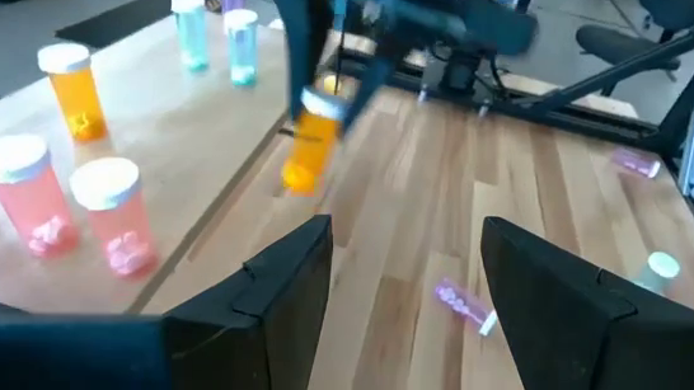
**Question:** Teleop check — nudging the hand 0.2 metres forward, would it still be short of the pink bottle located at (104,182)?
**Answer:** No

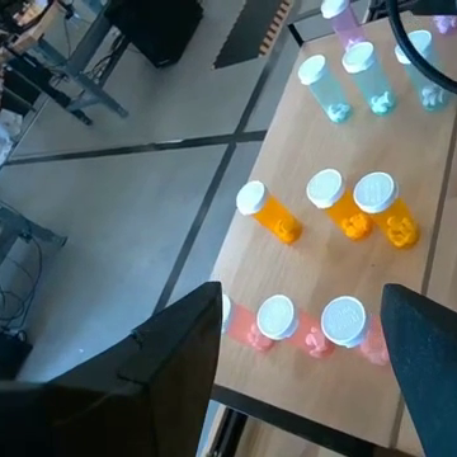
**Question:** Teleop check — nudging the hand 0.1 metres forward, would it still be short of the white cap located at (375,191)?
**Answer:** Yes

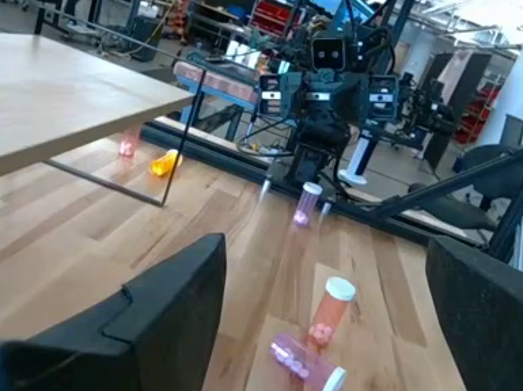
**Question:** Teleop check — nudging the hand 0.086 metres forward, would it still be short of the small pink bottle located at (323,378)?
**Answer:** Yes

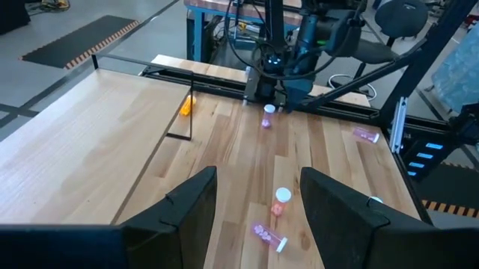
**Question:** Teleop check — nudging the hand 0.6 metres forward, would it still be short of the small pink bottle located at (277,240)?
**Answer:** No

